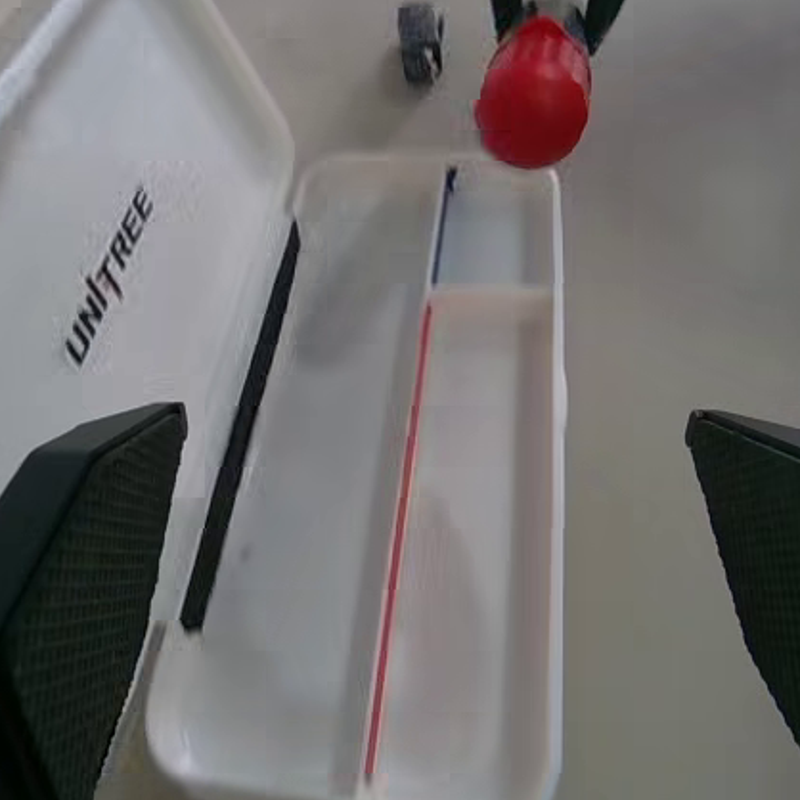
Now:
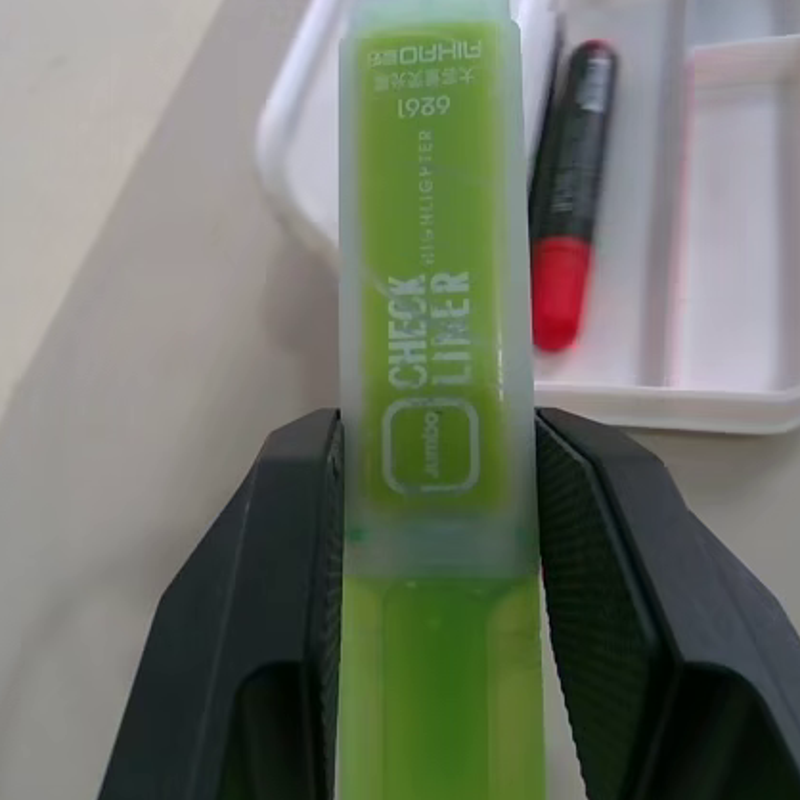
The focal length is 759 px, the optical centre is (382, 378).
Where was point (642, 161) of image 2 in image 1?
[368, 413]
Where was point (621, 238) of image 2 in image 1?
[334, 514]
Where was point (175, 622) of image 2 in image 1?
on the gripper
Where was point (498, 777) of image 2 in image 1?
out of view
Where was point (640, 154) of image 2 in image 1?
[367, 403]
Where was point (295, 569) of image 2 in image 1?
on the gripper
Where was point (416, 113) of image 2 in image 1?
out of view
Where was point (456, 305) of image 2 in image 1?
out of view
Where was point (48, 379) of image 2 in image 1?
out of view
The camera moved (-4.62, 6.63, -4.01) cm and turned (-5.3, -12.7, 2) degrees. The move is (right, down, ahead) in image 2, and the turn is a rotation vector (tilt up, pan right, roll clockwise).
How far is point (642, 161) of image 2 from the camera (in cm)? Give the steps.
In image 1: (368, 413)
Lens distortion: small
Corrected for the turn = (368, 413) rotated by (5.3, 12.7, -2) degrees = (539, 340)
Disparity in y = 340 − 161 = 179 px
Pixels from centre = 340 − 378 = -38 px
Depth = (focal length × move down − pixels from centre × move ahead) ÷ disparity = (759 × 6.63 − (-38) × (-4.01)) ÷ 179 = (5032.17 − 152.38) ÷ 179 = 4879.79 ÷ 179 = 27.3 cm
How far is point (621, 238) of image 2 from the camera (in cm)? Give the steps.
In image 1: (334, 514)
Lens distortion: small
Corrected for the turn = (334, 514) rotated by (5.3, 12.7, -2) degrees = (507, 442)
Disparity in y = 442 − 238 = 204 px
Pixels from centre = 442 − 378 = 64 px
Depth = (focal length × move down − pixels from centre × move ahead) ÷ disparity = (759 × 6.63 − 64 × (-4.01)) ÷ 204 = (5032.17 − (-256.64)) ÷ 204 = 5288.81 ÷ 204 = 25.9 cm
